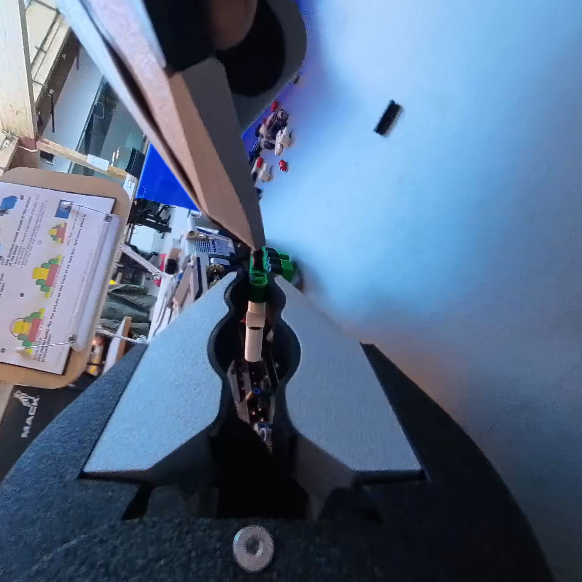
Camera-to-spot at pixel (272, 306) range? Answer: around 12.8 cm
Measure how much further back the spot at pixel (290, 245) is relative to the spot at pixel (400, 66). Answer: around 5.4 cm
Taking depth into account, what's the distance between the spot at pixel (28, 345) and the spot at pixel (188, 394)? Answer: around 53.4 cm
Report the depth value at the spot at pixel (338, 70). Answer: around 26.3 cm
